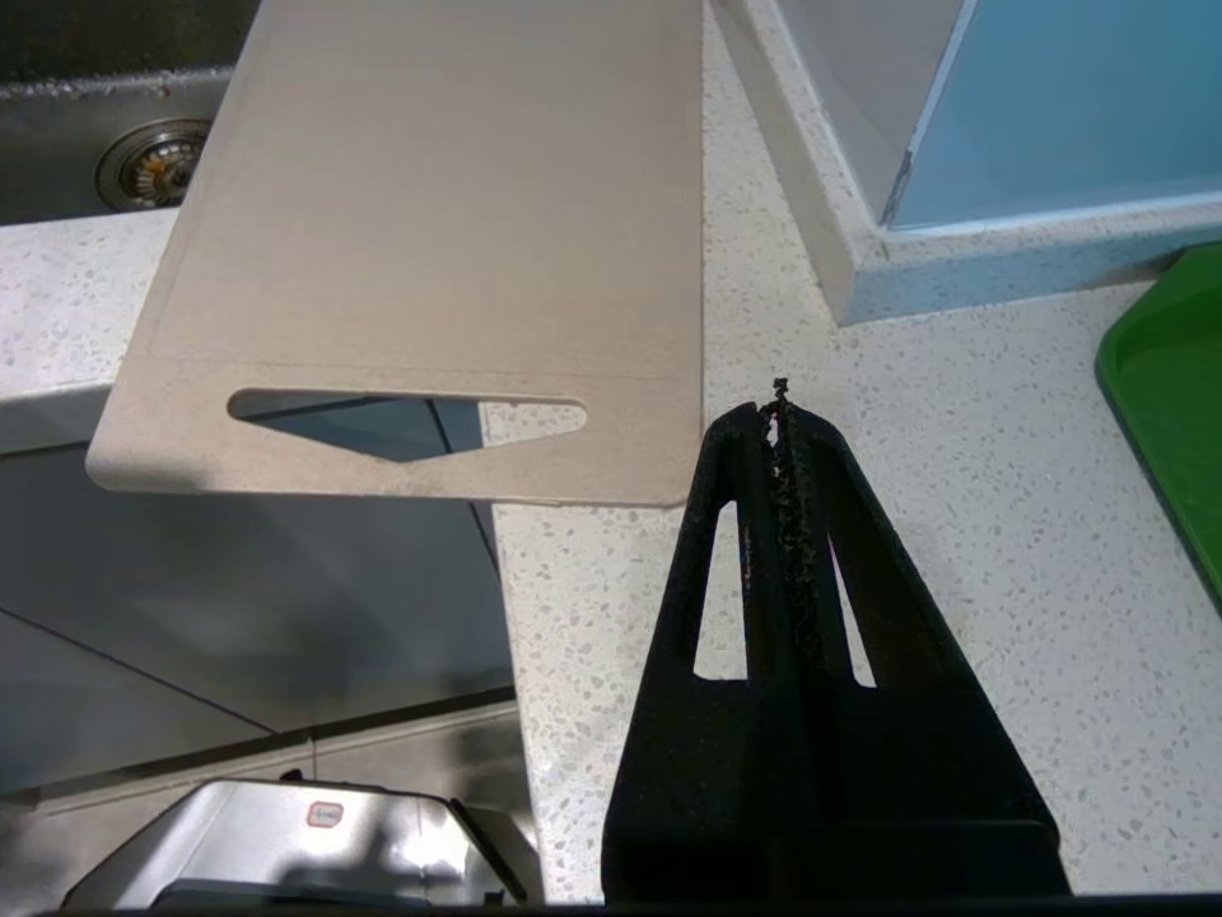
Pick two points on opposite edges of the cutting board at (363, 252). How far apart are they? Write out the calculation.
Real size ≈ 25.7 cm
Edges: (166, 252), (700, 252)
Size in pixels = 700 - 166 = 534 px
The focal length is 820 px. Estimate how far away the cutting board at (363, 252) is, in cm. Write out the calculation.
Depth = focal length · real size / size in pixels = 820 · 25.7 / 534 = 39.5 cm
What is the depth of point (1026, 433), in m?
0.400
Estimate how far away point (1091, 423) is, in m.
0.409
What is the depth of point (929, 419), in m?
0.396
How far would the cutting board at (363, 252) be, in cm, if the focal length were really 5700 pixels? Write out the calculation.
Depth = focal length · real size / size in pixels = 5700 · 25.7 / 534 = 274.3 cm
